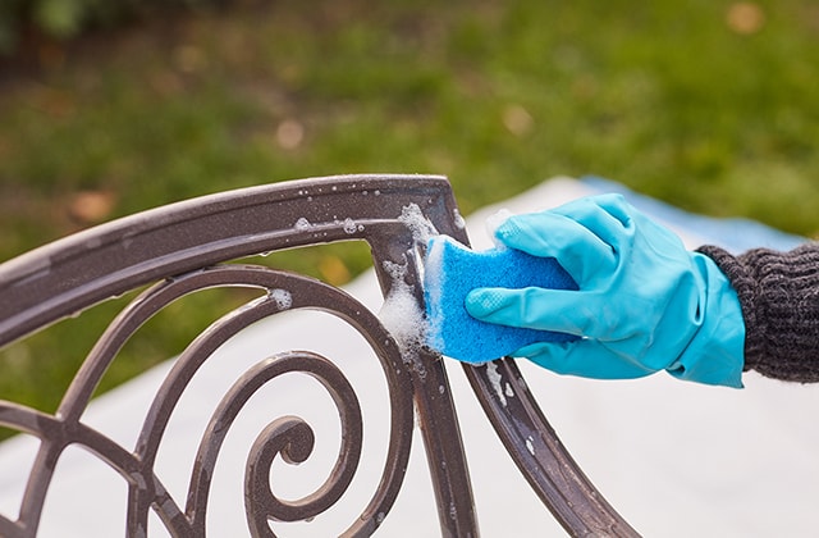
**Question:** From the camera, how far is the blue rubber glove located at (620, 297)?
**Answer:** 41.4 inches

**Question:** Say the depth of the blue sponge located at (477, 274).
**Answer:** 40.4 inches

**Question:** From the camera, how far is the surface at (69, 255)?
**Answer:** 34.7 inches

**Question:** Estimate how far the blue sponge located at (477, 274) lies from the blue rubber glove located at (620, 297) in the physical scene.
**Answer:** 4.2 inches

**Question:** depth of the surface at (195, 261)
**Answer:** 36.6 inches

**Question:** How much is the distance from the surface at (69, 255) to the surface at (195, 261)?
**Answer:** 3.3 inches

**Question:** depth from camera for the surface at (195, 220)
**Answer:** 36.5 inches

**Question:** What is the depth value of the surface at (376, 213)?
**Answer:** 39.4 inches

